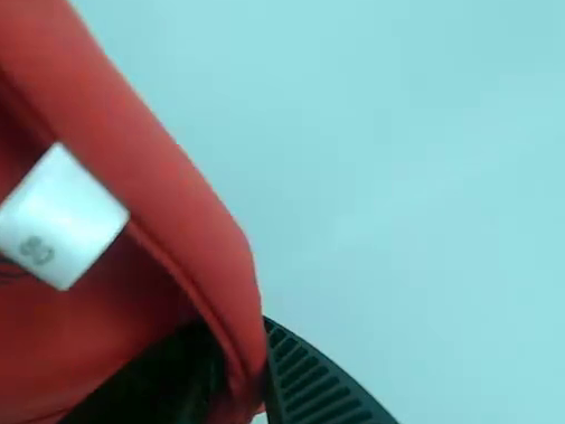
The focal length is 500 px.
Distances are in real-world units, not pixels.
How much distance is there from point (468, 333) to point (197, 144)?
36.9 centimetres

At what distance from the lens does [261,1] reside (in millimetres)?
510

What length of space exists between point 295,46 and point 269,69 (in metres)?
0.04

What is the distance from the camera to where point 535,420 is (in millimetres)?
455

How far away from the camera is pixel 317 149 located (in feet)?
2.02

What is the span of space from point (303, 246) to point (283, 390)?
2.049ft

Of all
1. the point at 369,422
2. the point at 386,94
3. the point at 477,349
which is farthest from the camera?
the point at 386,94

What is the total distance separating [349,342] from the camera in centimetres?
61.4

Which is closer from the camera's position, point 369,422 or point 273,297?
point 369,422

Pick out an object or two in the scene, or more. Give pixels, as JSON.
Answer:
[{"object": "white label", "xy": [55, 235]}, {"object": "red shirt", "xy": [43, 335]}]

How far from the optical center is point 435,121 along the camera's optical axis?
59.6cm

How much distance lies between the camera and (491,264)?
54.5cm

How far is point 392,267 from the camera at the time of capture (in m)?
0.62

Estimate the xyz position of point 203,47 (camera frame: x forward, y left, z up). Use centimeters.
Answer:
(52.6, 8.2, 16.9)

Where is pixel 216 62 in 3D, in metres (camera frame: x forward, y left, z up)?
(0.537, 0.069, 0.157)

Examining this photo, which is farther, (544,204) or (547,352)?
(544,204)

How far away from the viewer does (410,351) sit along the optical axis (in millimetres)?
560

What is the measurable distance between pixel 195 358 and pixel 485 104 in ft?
1.82
